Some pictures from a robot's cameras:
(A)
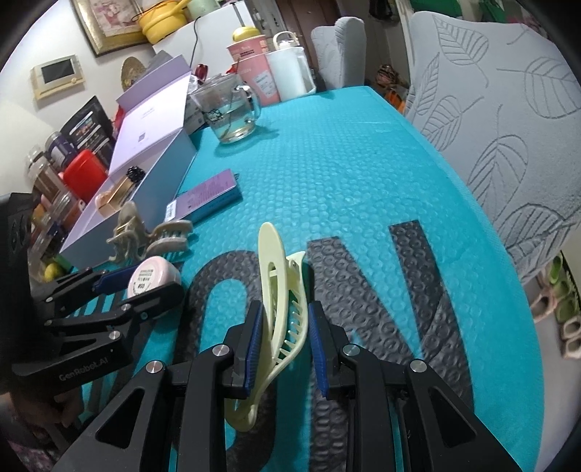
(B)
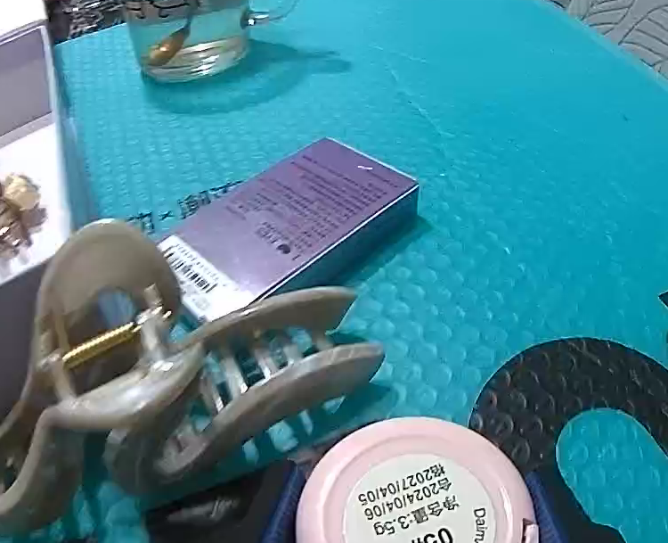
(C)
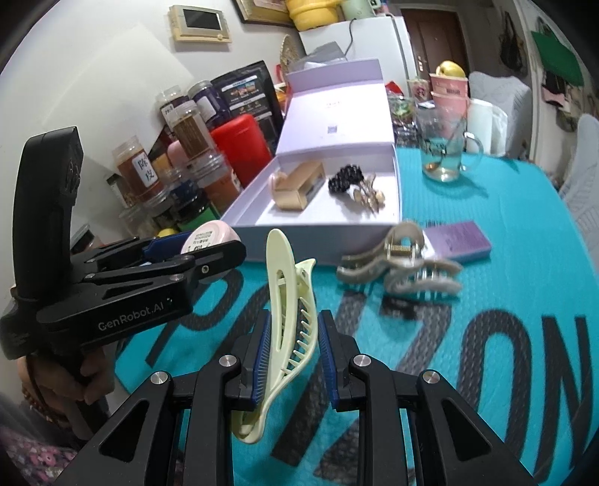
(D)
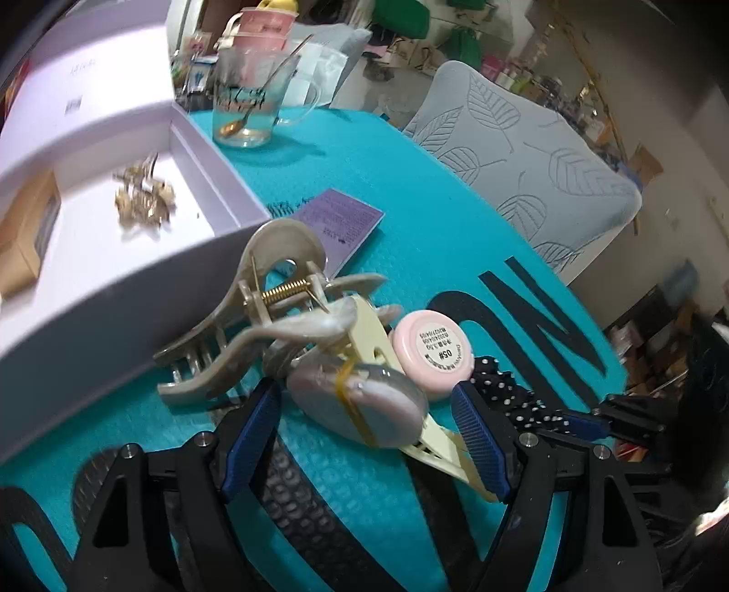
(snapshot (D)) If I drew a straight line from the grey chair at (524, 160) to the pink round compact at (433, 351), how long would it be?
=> Approx. 40.5 centimetres
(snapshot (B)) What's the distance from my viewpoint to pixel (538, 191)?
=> Approx. 21.4 centimetres
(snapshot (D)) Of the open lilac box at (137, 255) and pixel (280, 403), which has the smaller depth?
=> Pixel (280, 403)
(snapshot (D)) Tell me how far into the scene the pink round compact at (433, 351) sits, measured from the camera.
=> Approx. 13.8 centimetres
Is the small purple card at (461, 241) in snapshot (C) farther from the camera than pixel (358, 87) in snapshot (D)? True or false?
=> False
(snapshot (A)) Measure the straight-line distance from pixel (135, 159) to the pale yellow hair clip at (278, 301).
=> Approx. 43.5 centimetres
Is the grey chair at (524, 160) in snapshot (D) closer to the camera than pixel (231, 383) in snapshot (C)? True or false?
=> False
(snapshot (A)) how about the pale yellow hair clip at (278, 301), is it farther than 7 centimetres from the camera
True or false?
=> True
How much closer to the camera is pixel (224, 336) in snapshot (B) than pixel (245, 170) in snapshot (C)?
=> 28.0 centimetres
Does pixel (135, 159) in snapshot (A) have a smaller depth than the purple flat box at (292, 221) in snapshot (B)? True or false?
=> False
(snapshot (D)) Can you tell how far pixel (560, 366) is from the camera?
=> Approx. 19.8 centimetres
